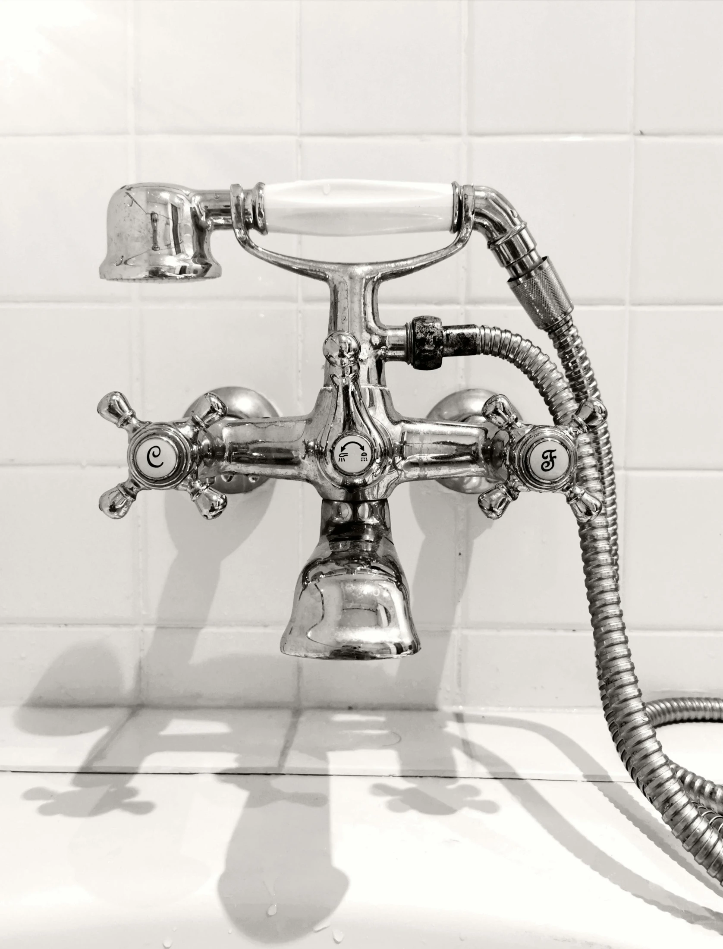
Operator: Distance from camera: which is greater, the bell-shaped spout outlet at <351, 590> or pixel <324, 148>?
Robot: pixel <324, 148>
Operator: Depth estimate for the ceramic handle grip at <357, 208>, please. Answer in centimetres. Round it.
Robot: approx. 73 cm
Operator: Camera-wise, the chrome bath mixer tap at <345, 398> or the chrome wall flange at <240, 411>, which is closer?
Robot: the chrome bath mixer tap
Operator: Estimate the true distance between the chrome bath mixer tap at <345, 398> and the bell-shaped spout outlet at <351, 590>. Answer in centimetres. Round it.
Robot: approx. 12 cm
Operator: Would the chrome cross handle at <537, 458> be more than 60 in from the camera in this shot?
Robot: nope
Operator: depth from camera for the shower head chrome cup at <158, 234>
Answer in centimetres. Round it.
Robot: approx. 72 cm
